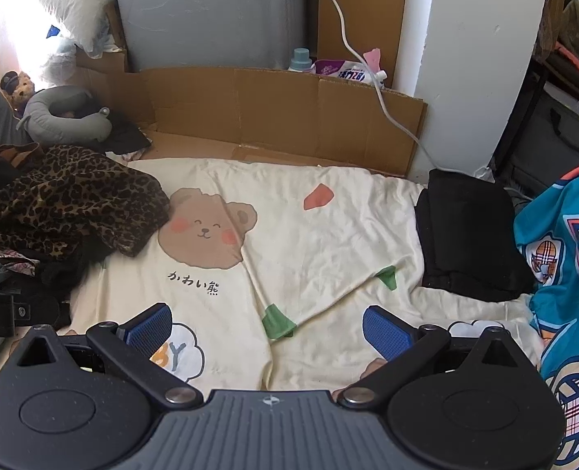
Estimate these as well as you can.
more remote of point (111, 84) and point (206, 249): Point (111, 84).
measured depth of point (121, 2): 54.3cm.
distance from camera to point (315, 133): 69.9cm.
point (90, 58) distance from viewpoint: 63.2cm.
